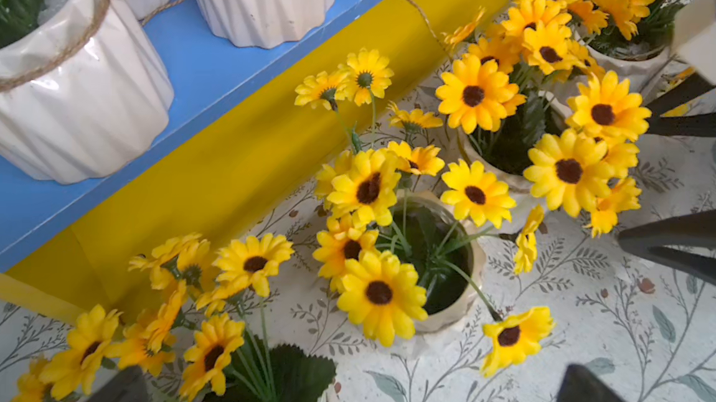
In camera coordinates, the blue board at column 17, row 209 has a depth of 21 centimetres.
To be in line with the blue board, the fingertips should slide 17 centimetres to the left.
